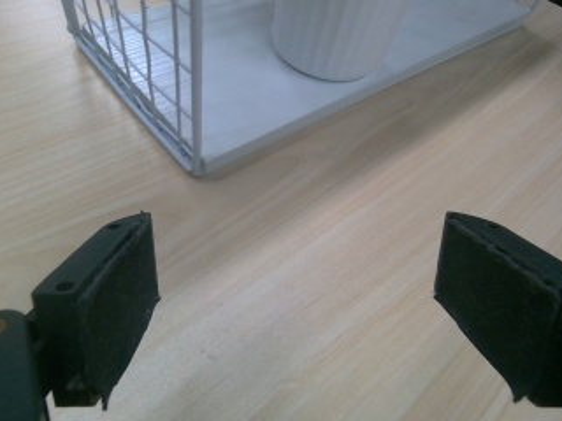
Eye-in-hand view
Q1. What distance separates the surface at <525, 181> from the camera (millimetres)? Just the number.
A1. 259

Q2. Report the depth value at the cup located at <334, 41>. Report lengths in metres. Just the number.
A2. 0.231

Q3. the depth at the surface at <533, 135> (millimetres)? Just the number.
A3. 292

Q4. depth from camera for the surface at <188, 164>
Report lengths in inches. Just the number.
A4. 8.1

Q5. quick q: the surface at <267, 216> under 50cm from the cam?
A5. Yes

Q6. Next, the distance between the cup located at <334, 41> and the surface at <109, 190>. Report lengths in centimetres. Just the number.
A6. 15.6

